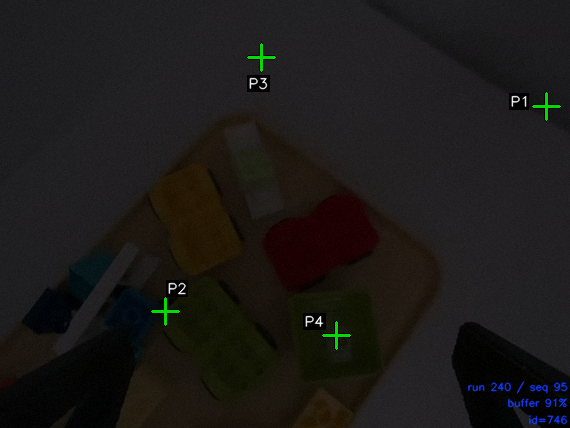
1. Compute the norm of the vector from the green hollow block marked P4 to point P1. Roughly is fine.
34cm
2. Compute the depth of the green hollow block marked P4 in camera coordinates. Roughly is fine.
28cm
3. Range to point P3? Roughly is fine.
40cm
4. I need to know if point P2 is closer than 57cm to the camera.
yes
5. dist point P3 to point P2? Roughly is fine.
29cm
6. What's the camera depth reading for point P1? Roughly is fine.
38cm
